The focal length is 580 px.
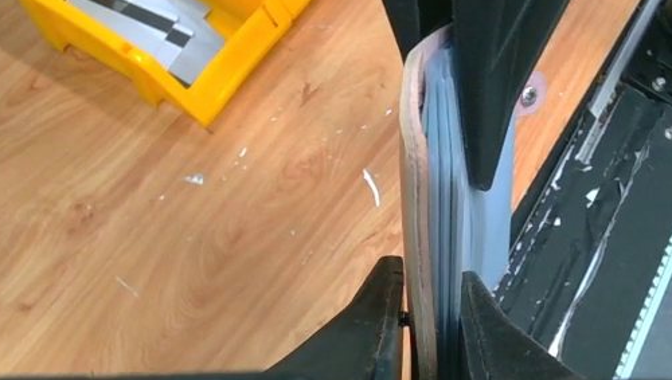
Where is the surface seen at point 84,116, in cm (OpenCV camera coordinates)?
(-19.3, -5.7, 49.5)

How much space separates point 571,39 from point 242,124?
1.052 ft

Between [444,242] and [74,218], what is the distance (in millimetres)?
394

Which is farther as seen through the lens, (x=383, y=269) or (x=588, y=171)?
(x=588, y=171)

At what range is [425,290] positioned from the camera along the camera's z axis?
0.422 feet

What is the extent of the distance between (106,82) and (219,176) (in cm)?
12.2

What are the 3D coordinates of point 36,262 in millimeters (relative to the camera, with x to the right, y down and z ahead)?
(-209, 52, 452)

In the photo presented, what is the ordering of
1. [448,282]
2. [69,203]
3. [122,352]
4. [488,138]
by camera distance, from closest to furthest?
[448,282] → [488,138] → [122,352] → [69,203]

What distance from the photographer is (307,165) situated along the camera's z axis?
0.485 metres

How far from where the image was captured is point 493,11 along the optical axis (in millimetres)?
140

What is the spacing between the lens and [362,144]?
0.493 meters

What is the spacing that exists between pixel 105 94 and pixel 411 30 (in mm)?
404

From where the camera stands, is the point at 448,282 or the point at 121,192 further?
the point at 121,192

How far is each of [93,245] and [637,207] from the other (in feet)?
1.443

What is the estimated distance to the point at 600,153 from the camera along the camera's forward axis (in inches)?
19.54

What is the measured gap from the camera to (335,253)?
458 mm

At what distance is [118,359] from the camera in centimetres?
42.8

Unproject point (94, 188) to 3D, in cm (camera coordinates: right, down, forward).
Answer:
(-17.8, -0.1, 47.3)

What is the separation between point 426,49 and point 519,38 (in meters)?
0.040

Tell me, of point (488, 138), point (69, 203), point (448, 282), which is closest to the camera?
point (448, 282)

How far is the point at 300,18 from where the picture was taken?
53.7 centimetres

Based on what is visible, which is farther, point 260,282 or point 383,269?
point 260,282

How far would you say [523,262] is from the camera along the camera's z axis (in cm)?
45.9
